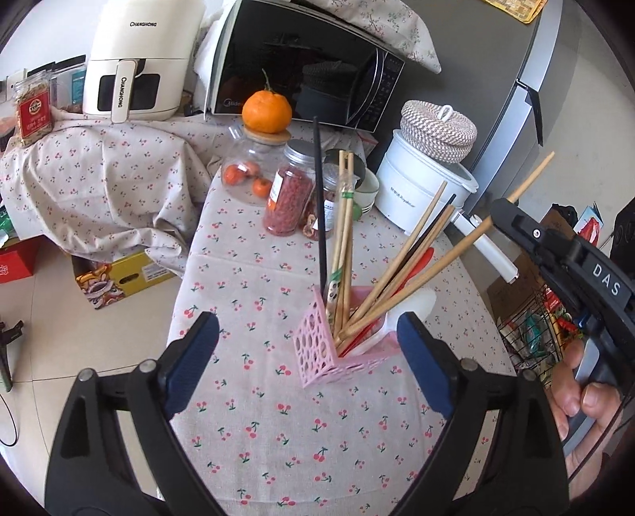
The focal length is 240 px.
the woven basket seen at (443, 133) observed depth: 35 centimeters
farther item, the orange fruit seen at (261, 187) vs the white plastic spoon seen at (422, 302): the orange fruit
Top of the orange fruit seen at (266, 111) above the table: 19 centimeters
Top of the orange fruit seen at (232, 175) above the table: 5 centimeters
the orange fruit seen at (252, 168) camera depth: 39 centimeters
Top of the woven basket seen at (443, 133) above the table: 28 centimeters
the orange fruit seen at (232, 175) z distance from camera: 42 centimeters
